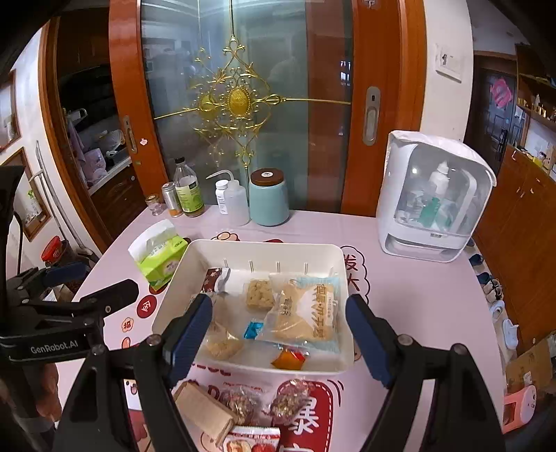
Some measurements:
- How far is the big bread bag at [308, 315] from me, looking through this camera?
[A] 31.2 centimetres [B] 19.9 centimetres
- A
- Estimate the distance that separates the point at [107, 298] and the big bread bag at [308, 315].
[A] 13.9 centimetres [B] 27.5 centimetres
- B
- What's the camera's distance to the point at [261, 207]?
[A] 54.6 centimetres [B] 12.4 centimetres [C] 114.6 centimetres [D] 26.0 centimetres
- A
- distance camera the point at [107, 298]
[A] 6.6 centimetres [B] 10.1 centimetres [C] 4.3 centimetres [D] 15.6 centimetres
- B
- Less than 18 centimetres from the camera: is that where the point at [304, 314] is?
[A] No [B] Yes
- A
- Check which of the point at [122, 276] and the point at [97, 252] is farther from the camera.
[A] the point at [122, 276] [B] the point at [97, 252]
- B
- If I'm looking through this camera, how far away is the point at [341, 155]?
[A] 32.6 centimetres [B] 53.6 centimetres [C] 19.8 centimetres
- B
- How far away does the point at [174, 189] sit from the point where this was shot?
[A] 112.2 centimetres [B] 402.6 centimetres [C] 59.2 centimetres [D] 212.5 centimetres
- C
